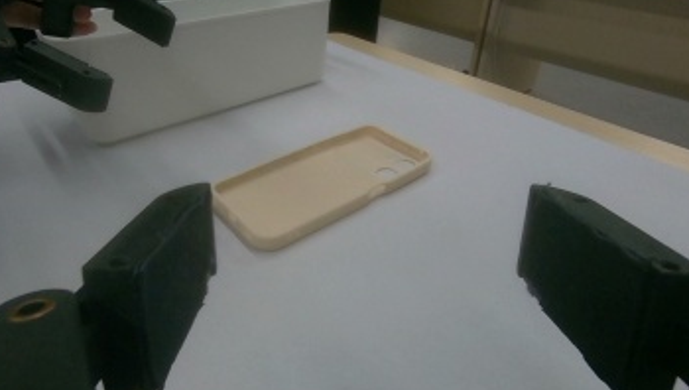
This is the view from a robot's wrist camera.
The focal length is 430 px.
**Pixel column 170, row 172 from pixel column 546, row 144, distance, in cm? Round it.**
Roughly 34cm.

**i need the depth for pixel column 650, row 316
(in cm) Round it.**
Somewhere near 7cm.

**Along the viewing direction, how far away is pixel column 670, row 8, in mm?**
It's 1318mm away.

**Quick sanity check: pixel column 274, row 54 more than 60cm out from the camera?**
No

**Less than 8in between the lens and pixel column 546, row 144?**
No

